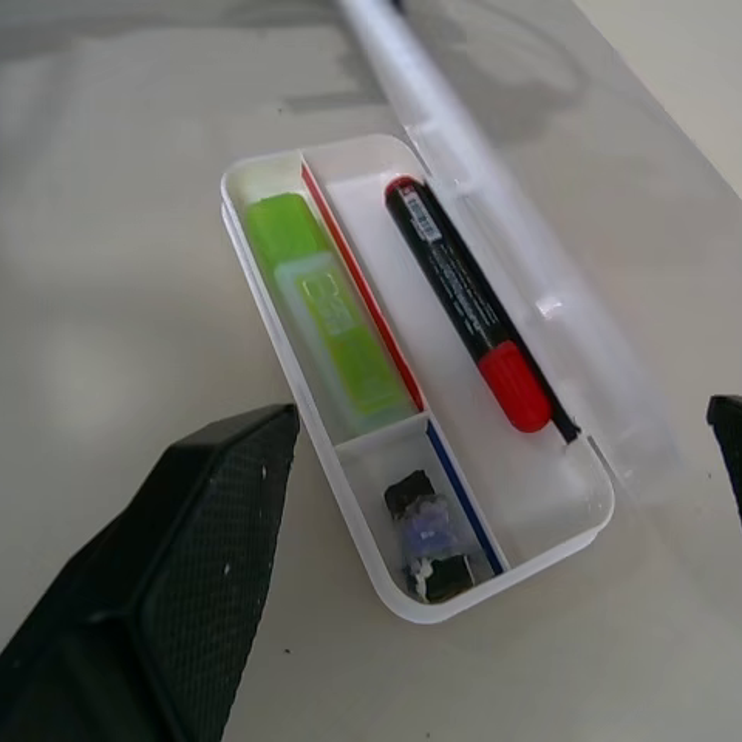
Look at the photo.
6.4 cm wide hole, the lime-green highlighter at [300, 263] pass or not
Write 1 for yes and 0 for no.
1
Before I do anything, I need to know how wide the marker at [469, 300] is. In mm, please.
Around 20 mm
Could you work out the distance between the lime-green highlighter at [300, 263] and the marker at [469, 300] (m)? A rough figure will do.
Around 0.07 m
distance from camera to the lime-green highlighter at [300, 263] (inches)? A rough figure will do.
Around 9 in
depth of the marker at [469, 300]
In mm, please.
Around 247 mm
